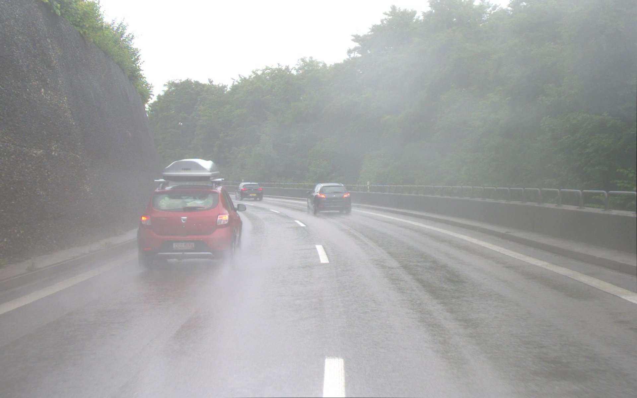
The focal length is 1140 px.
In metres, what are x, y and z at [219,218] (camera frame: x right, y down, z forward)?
(-1.61, 0.39, 18.90)

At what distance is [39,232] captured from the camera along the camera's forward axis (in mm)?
21385

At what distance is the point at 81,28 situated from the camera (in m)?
34.0

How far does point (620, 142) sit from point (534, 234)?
11683 millimetres

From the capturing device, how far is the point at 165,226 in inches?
737

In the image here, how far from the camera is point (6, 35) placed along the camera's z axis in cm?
2342

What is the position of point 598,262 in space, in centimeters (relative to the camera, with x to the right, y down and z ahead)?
(511, 121, 2062)

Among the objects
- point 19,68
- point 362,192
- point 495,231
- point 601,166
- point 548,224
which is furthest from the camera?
point 362,192

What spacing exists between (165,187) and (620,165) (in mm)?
23848

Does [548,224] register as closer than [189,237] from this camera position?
No

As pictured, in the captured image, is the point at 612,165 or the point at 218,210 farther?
the point at 612,165

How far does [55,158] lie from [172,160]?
21.3ft

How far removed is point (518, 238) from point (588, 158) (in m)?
14.6

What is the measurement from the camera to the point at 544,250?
24840 mm

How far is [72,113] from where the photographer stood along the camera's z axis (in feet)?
91.4

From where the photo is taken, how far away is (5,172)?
20.1 m

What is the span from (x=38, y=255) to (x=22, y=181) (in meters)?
1.48

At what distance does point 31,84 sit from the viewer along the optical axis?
24459 mm

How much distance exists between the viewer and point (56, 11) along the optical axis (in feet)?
99.0

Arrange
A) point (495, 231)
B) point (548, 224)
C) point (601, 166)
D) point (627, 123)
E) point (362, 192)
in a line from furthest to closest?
1. point (362, 192)
2. point (601, 166)
3. point (627, 123)
4. point (495, 231)
5. point (548, 224)

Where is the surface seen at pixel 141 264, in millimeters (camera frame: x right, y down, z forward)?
(-2873, 1138, 18705)

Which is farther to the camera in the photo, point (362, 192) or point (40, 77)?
point (362, 192)

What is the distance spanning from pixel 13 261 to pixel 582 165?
93.2 feet
